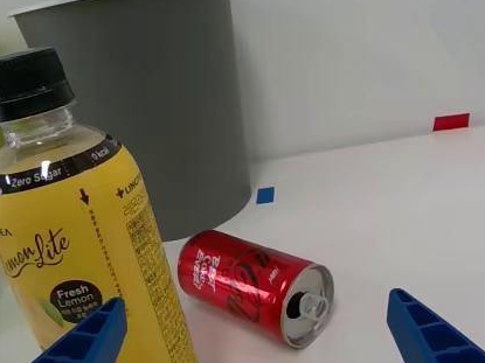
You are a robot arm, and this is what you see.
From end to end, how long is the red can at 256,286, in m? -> 0.114 meters
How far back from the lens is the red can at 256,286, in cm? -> 28.3 centimeters
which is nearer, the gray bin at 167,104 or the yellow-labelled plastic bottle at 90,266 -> the yellow-labelled plastic bottle
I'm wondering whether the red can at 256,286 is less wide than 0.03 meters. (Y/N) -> N
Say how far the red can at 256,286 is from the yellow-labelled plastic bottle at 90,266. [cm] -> 13.5 centimeters
